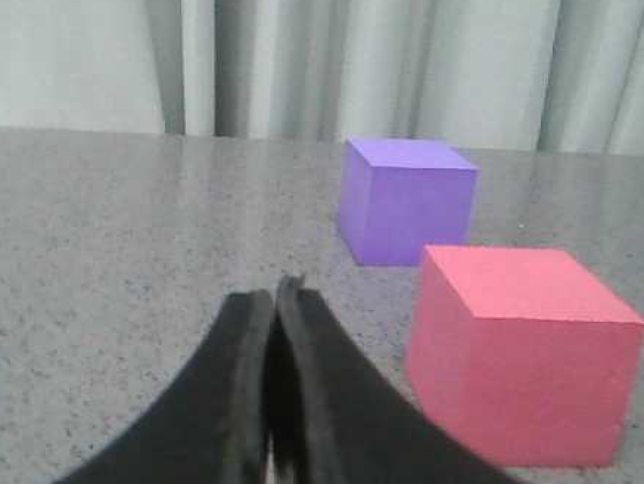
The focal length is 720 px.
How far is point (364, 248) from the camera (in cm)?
40.3
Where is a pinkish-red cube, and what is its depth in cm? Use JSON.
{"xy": [523, 350], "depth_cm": 24.0}
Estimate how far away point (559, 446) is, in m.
0.252
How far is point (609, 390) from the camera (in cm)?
24.7
